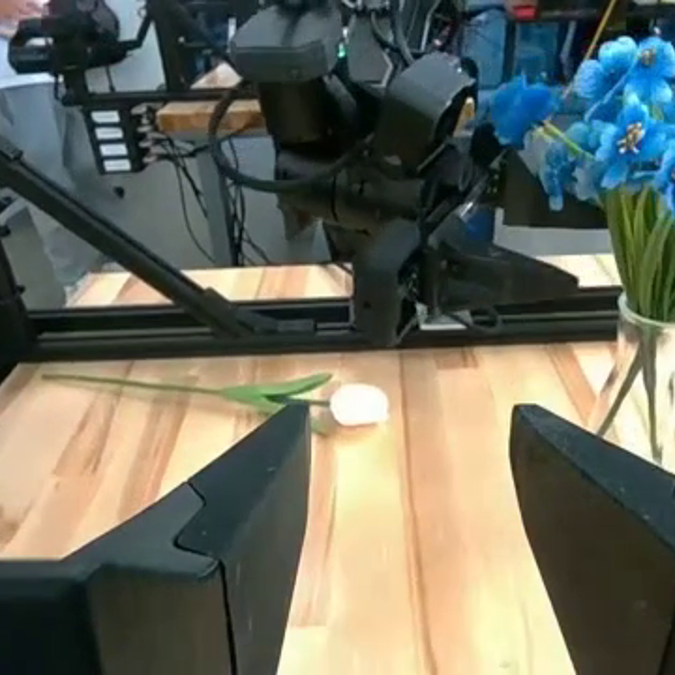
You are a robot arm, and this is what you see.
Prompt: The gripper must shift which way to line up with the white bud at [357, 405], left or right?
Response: Left.

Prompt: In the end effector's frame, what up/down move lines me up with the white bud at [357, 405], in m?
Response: 0.179 meters down.

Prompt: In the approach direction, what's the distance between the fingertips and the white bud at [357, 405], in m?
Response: 0.355 meters.

